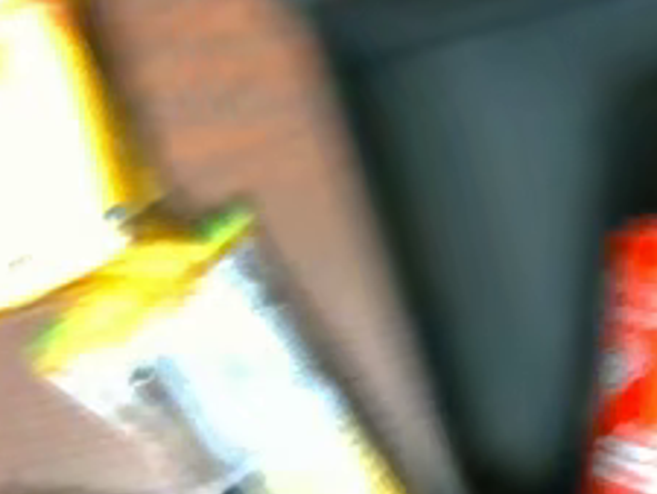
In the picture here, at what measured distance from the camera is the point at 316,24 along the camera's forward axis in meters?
0.19

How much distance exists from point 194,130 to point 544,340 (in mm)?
110

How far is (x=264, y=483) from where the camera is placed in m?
0.25

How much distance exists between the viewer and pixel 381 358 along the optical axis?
268 millimetres

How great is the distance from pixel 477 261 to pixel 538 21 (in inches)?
2.65

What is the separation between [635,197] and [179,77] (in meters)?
0.13

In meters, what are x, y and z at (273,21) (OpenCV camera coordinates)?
(-0.013, -0.060, 0.264)

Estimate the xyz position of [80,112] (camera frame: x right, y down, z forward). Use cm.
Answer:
(-5.7, -3.2, 24.5)

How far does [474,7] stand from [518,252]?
0.233 feet

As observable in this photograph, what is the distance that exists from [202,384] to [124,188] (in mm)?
52

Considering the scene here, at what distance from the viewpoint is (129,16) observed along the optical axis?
0.27 metres

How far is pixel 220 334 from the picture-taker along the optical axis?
0.25 metres

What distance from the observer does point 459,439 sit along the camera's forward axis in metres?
0.26

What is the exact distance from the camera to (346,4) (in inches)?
7.35

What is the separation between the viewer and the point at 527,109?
0.26 metres

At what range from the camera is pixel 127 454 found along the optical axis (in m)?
0.28

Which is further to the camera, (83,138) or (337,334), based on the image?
(337,334)

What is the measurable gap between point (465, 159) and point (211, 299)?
7.6 cm

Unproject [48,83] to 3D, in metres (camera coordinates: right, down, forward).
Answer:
(-0.063, -0.038, 0.244)
